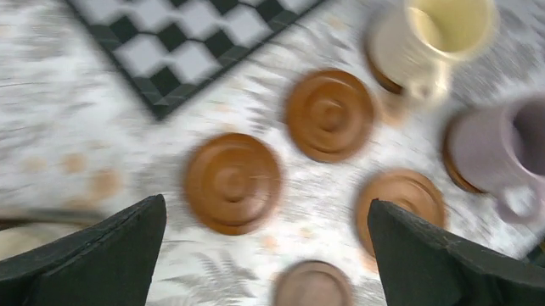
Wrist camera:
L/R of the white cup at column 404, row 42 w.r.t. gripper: Right.
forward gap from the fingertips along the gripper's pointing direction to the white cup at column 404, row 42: 10in.
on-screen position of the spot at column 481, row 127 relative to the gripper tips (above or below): Above.
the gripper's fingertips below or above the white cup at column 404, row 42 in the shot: Below.
